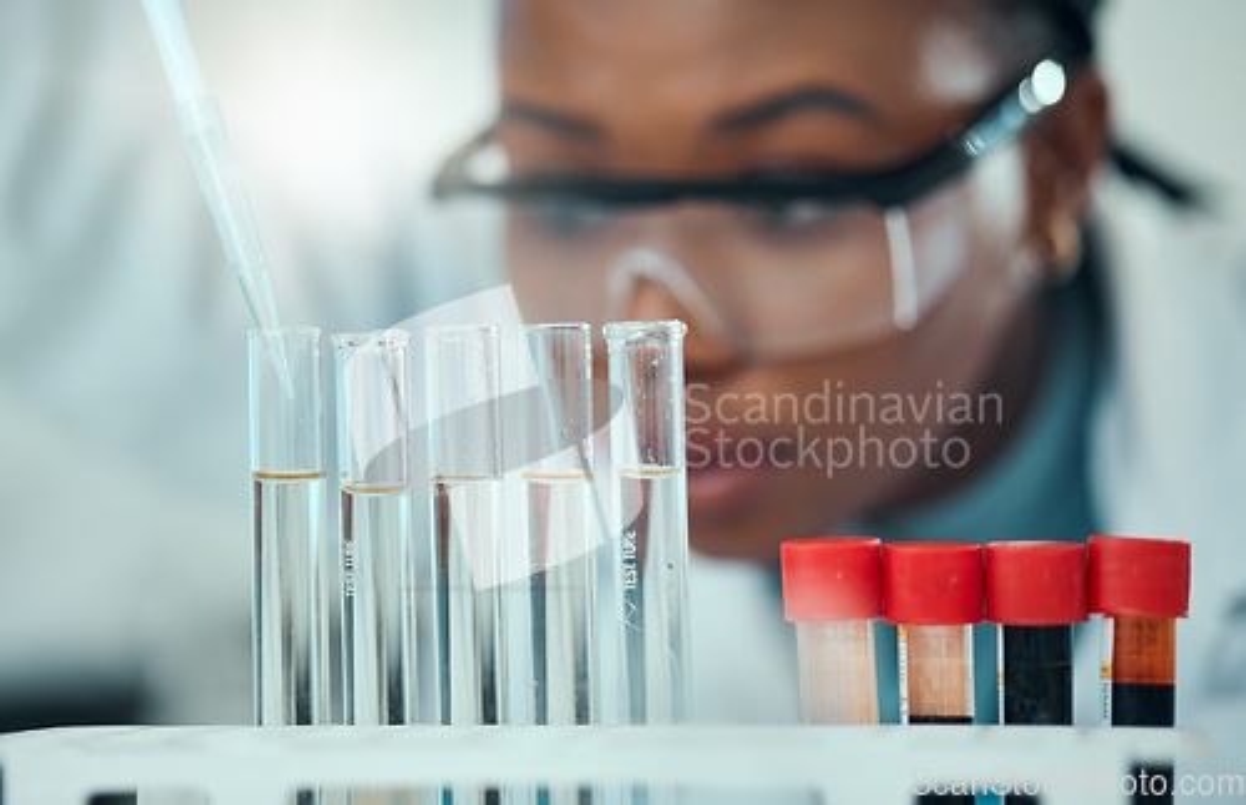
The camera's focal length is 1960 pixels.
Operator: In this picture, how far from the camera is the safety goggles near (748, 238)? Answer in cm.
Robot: 58.4cm
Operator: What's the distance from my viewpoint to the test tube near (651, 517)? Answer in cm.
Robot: 39.2cm
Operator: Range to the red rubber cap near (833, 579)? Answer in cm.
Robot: 38.9cm
